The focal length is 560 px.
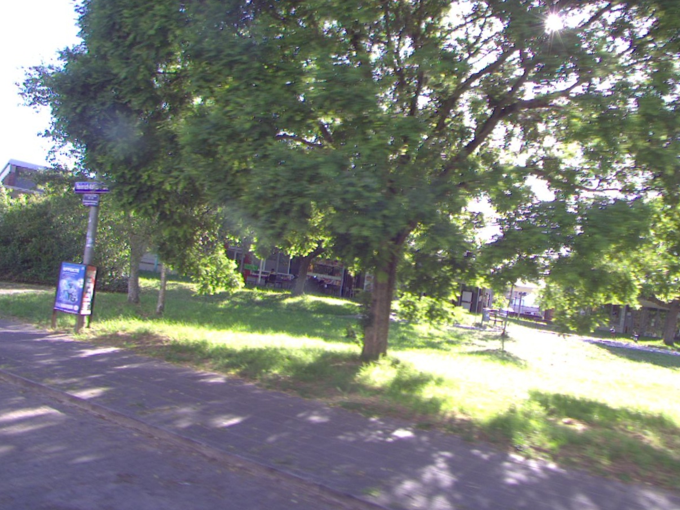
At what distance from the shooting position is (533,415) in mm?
6920

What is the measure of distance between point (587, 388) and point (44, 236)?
1992 centimetres

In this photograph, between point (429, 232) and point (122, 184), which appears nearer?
point (429, 232)

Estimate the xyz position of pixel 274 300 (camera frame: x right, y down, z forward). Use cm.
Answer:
(-310, 213, 2660)

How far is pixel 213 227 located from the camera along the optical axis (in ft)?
41.8

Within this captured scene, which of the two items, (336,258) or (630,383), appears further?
(630,383)

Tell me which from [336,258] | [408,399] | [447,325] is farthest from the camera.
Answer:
[447,325]

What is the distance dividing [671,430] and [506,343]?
15716 millimetres

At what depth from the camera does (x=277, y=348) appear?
36.0 feet

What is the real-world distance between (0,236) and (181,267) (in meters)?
14.2

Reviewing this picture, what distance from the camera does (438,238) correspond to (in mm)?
5895

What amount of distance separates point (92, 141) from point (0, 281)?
14741 millimetres

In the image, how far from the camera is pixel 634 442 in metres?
5.94

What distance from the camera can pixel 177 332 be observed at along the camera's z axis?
36.9 ft

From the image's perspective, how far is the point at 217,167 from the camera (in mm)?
6106

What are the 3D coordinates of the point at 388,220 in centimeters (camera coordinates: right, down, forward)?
(44, -30, 506)

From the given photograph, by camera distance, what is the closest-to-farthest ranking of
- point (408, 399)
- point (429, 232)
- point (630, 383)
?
point (429, 232)
point (408, 399)
point (630, 383)

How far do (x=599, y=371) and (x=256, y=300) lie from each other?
49.1 feet

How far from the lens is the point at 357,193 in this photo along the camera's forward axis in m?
4.78

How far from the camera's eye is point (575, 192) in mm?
6077

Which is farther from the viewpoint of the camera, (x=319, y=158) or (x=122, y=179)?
(x=122, y=179)

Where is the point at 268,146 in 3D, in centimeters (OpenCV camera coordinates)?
(-68, -99, 543)

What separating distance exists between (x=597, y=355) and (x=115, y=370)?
20588mm
